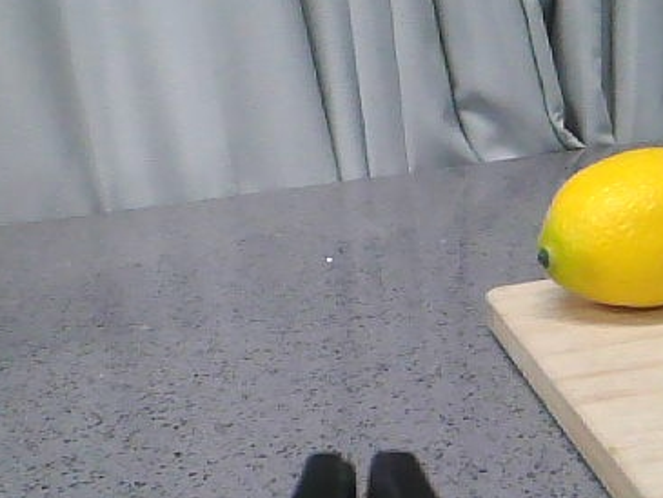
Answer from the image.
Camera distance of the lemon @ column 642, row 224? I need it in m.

Approximately 0.342 meters

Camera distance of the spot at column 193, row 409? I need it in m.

Approximately 0.382 meters

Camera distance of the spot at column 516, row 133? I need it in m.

Approximately 0.742 meters

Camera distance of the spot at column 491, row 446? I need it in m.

Approximately 0.322 meters

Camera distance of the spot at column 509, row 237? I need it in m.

Approximately 0.549 meters

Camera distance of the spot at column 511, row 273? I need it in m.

Approximately 0.491 meters

